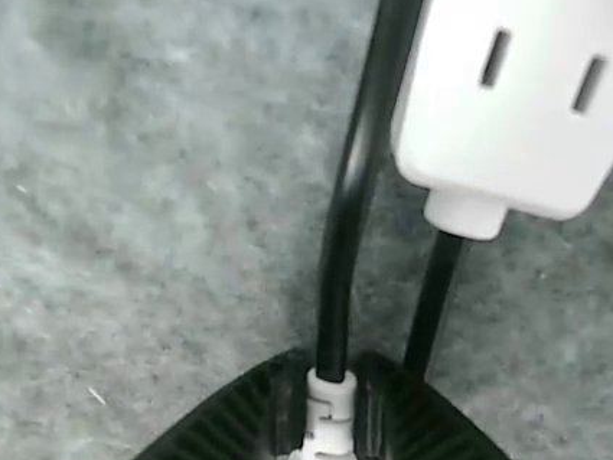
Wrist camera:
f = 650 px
**Question:** Is the camera closer to point (352, 58) than to point (78, 339)? Write 1 for yes and 0 for no.
**Answer:** 1

**Question:** Which is more close to camera, point (55, 289) or point (449, 444)?
**Answer:** Point (449, 444).

**Question:** Find the depth of point (292, 365).
**Answer:** Roughly 11.4 cm.

**Question:** Depth reading at point (75, 10)?
**Answer:** Roughly 10.1 cm.

**Question:** How far back from the lens is point (221, 152)?
**Answer:** Roughly 10.6 cm.

